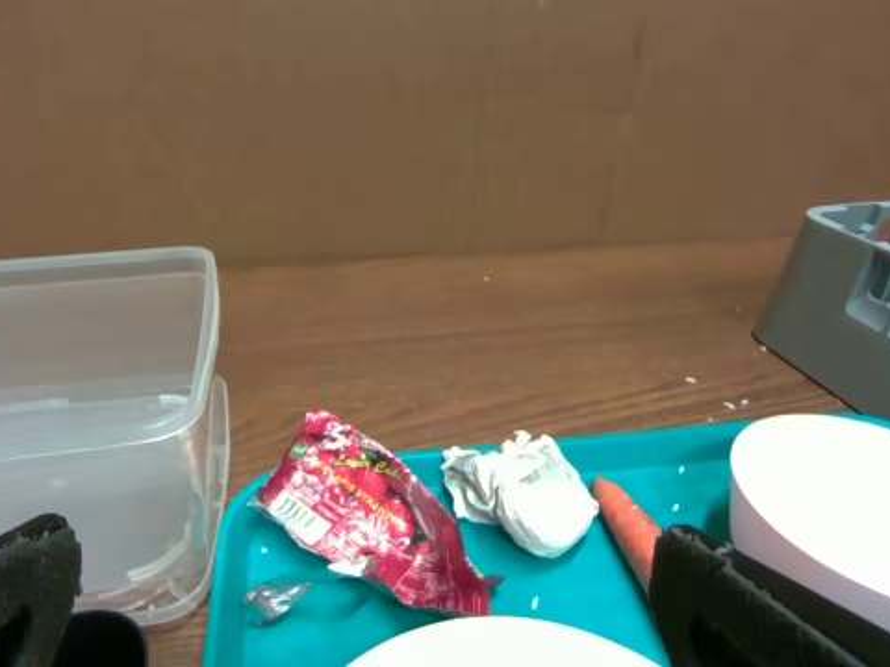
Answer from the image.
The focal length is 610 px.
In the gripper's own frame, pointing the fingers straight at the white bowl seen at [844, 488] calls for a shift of 22.2 cm right and 11.3 cm down.
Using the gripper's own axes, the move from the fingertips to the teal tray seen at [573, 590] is 9.6 cm right, 15.6 cm down and 12.7 cm forward.
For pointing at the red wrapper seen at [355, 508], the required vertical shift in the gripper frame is down.
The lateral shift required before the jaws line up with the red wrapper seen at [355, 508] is 0.6 cm left.
